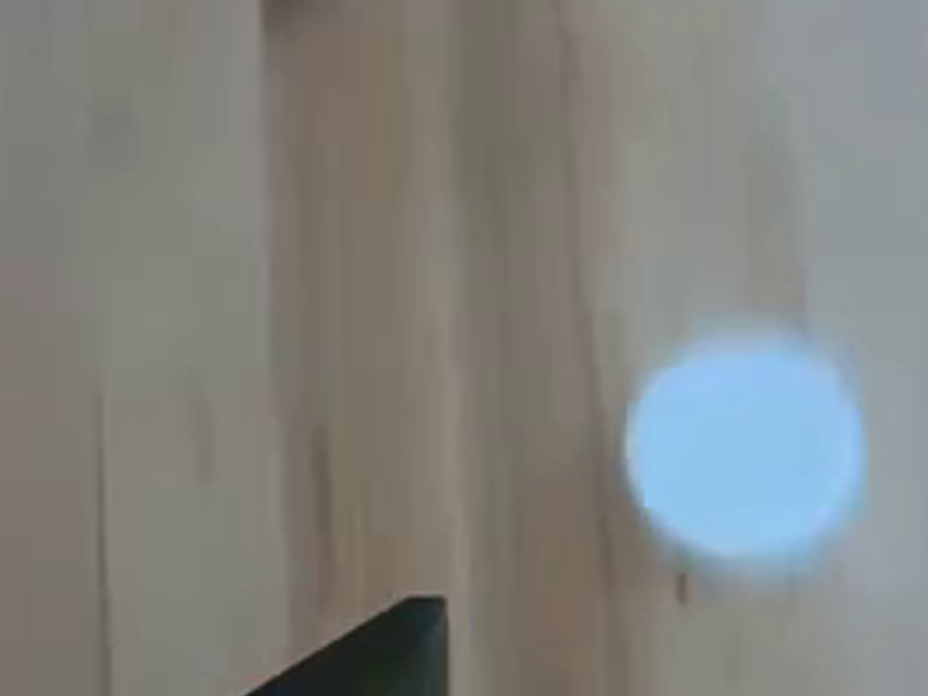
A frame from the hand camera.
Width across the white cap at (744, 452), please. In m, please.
I'd estimate 0.044 meters.
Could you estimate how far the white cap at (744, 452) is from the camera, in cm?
I'd estimate 21.0 centimeters.
